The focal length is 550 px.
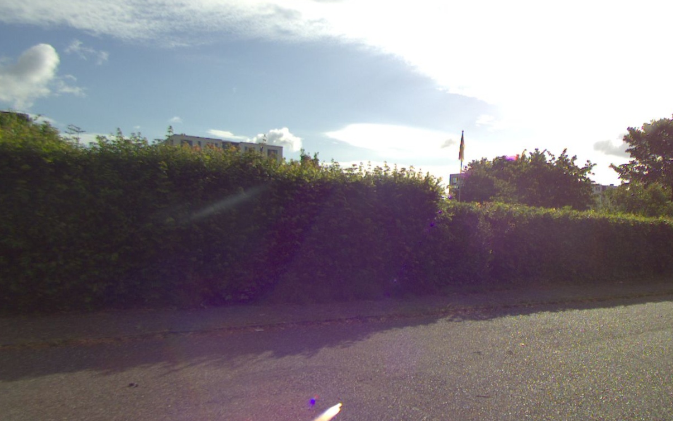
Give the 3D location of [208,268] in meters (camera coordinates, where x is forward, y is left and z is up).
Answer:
(8.72, 1.92, -0.87)

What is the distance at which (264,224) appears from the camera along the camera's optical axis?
9152 mm

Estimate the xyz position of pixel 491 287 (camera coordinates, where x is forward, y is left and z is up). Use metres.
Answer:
(11.77, -3.41, -1.61)

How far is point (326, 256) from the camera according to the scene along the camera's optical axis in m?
9.75

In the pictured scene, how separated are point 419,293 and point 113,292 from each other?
17.2 ft

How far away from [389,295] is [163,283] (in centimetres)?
395

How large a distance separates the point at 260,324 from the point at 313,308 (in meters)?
1.28

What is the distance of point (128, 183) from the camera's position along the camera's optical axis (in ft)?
26.8

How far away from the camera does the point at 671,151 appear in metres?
34.3

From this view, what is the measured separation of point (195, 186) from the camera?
8643 millimetres

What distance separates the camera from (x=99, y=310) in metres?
7.78

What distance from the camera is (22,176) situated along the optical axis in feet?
25.1

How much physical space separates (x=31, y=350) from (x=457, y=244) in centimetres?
806

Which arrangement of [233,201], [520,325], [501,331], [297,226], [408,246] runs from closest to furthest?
[501,331] < [520,325] < [233,201] < [297,226] < [408,246]

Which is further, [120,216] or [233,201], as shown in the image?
[233,201]

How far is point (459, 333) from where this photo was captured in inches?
290

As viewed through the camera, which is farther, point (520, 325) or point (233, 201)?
point (233, 201)

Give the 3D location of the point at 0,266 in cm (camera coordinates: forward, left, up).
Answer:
(748, 414, -68)

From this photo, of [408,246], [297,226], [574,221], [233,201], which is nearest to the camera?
[233,201]

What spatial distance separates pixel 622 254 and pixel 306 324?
11357mm

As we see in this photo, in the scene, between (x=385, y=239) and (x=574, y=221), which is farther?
(x=574, y=221)

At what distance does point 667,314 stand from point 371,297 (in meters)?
5.52

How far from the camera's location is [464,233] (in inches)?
457
